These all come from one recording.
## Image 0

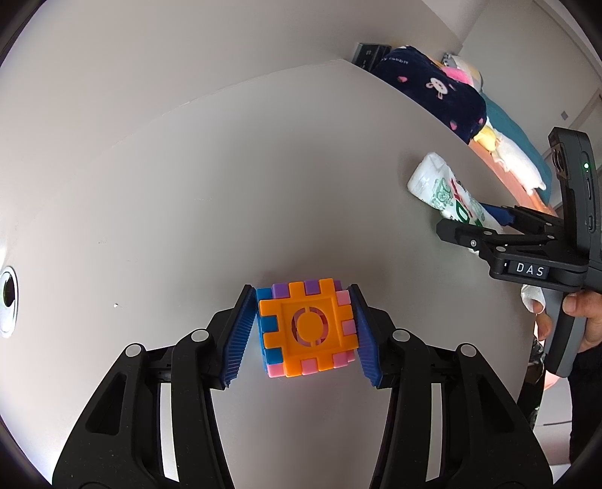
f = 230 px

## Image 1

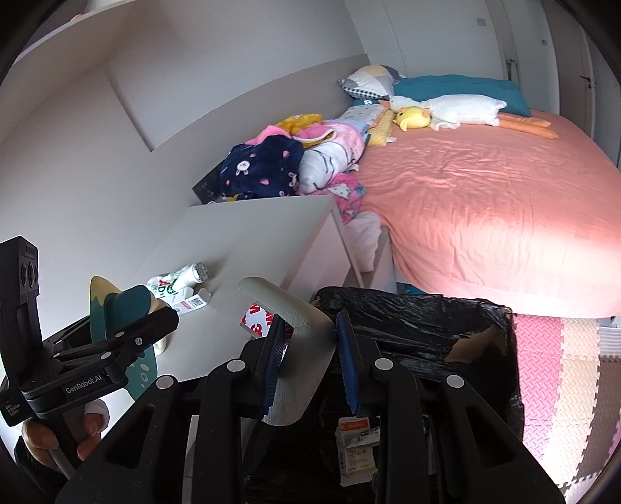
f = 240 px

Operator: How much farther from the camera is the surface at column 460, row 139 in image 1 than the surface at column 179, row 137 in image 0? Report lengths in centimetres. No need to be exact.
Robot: 74 cm
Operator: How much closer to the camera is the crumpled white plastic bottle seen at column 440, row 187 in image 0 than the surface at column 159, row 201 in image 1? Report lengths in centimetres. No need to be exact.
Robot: 41 cm
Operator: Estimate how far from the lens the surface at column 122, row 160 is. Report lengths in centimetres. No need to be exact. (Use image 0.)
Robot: 15 cm
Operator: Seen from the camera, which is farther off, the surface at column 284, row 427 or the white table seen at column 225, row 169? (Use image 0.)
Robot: The white table seen at column 225, row 169
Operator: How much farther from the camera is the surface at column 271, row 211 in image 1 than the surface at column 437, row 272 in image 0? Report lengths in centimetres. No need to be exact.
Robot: 27 cm
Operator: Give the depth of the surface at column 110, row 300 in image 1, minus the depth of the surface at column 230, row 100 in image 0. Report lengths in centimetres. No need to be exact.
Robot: -7 cm
